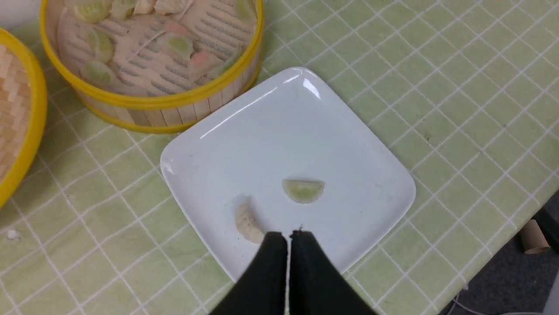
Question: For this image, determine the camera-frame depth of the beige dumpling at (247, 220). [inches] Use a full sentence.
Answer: From the viewpoint of this photo, the beige dumpling at (247, 220) is 16.5in away.

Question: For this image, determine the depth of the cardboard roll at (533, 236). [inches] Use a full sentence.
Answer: From the viewpoint of this photo, the cardboard roll at (533, 236) is 44.8in away.

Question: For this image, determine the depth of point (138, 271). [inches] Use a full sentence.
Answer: From the viewpoint of this photo, point (138, 271) is 16.4in away.

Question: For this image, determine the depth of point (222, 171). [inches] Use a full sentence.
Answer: From the viewpoint of this photo, point (222, 171) is 18.2in away.

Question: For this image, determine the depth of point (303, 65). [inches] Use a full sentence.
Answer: From the viewpoint of this photo, point (303, 65) is 21.0in away.

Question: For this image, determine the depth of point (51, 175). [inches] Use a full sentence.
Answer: From the viewpoint of this photo, point (51, 175) is 17.8in away.

